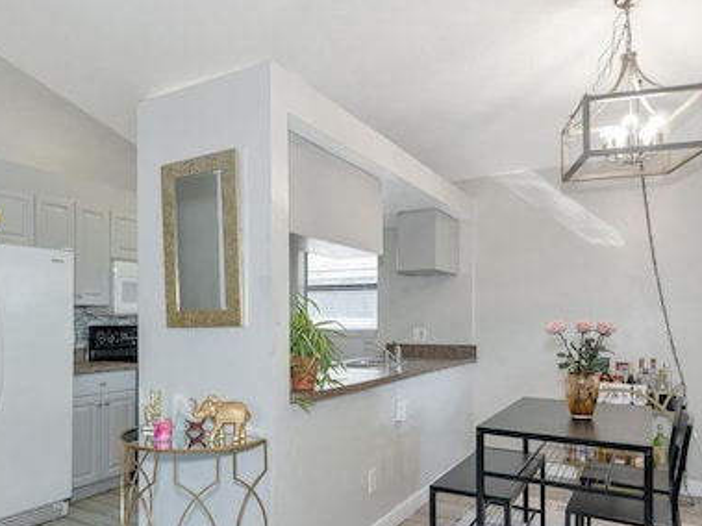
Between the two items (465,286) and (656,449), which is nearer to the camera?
(656,449)

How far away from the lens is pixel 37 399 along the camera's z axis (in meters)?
3.30

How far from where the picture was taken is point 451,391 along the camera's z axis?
442 cm

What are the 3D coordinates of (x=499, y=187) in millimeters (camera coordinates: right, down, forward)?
(1219, -613, 5005)

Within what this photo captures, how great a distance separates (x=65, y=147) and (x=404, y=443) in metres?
3.48

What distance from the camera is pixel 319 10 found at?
332 cm

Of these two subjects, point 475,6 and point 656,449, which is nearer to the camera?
point 475,6

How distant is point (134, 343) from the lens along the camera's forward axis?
14.8 feet

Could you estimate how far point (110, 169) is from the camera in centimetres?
489

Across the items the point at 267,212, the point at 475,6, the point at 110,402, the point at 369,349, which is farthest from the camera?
the point at 369,349

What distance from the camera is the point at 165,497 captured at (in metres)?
2.54

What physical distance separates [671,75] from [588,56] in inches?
20.8

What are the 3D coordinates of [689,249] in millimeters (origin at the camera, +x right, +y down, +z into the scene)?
(2398, -83, 4357)

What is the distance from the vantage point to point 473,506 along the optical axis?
12.6 ft

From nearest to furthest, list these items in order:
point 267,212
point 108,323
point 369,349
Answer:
point 267,212, point 108,323, point 369,349

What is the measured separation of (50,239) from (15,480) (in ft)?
6.07

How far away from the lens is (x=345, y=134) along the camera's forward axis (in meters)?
3.00

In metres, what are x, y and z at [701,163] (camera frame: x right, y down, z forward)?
(2.45, -0.68, 4.36)

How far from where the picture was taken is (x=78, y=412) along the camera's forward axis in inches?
146

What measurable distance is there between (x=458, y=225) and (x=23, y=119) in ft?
11.8

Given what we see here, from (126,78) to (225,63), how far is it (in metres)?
0.89

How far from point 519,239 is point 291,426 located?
3.07 meters
